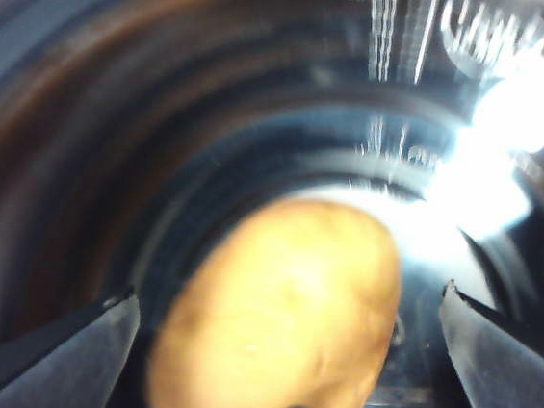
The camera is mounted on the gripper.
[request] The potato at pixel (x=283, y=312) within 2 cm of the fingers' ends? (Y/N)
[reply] N.
